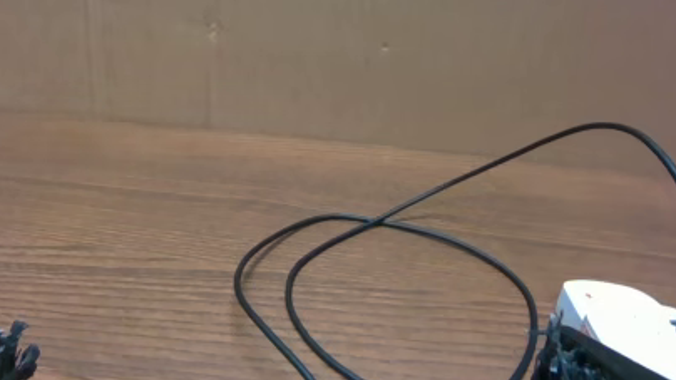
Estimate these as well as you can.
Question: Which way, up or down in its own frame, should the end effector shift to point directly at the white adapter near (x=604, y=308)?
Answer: It's down in the gripper's frame.

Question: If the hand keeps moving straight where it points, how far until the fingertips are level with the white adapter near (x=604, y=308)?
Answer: The white adapter is 175 millimetres ahead.

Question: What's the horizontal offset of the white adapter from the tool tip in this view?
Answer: Approximately 187 millimetres to the right.

